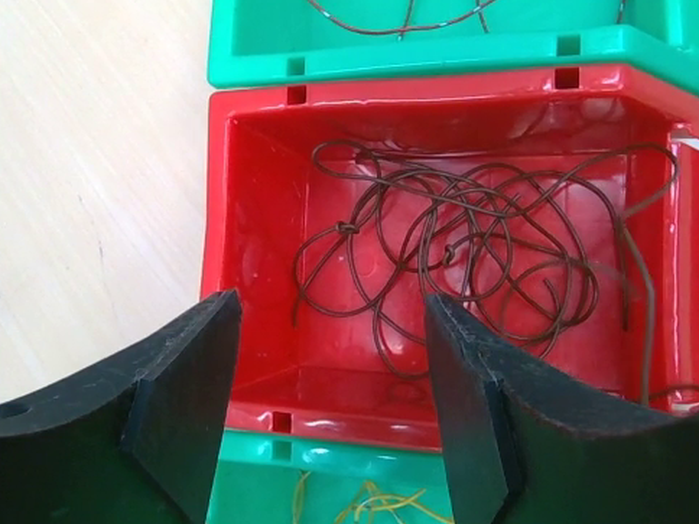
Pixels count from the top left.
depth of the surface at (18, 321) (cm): 32.2
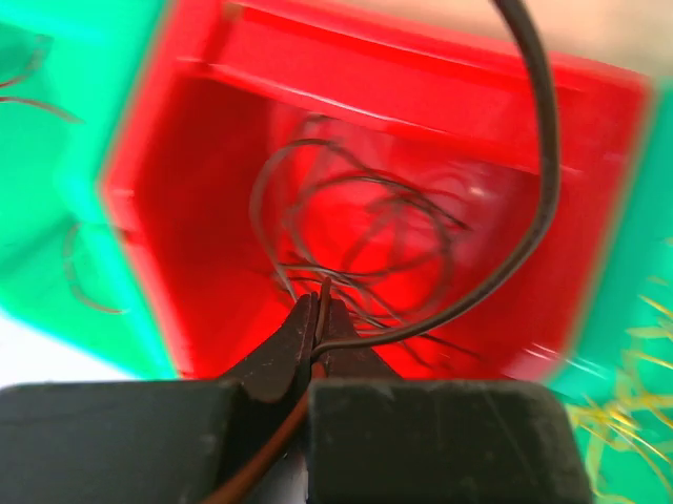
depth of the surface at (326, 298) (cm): 13.9
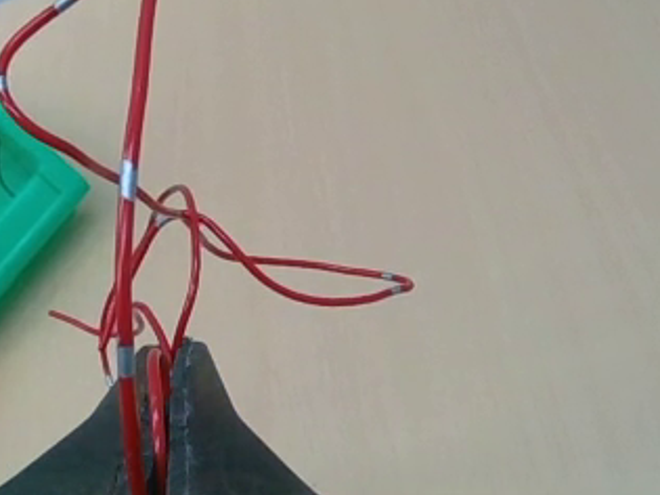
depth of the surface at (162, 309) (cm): 41.6
